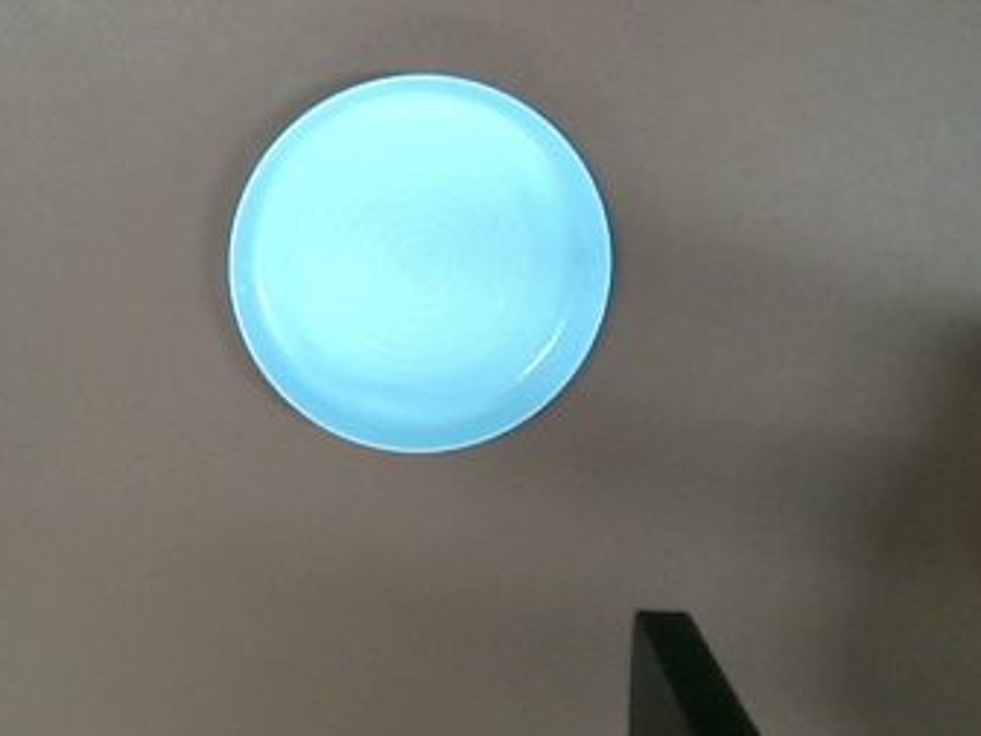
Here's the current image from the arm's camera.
What's the distance from the claw tips to the light blue plate located at (421, 240) (inches)? No need to be exact. About 16 in from the light blue plate located at (421, 240).
